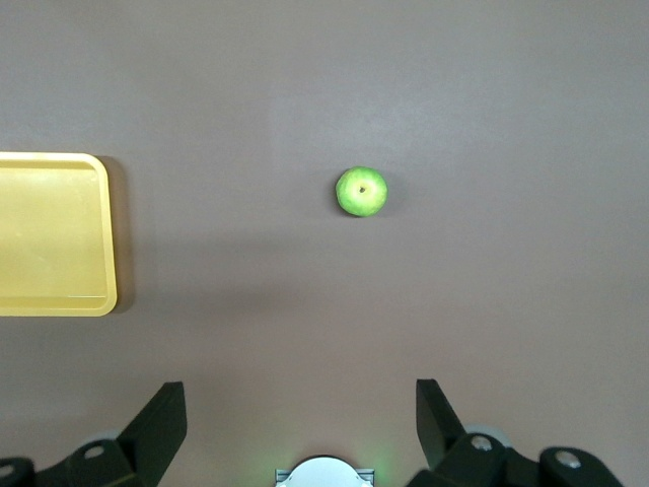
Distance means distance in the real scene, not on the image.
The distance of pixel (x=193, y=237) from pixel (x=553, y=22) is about 0.667 metres.
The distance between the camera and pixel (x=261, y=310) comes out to 0.680 metres.
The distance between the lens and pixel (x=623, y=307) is 0.690 metres.
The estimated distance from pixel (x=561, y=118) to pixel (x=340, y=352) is 0.537 metres.
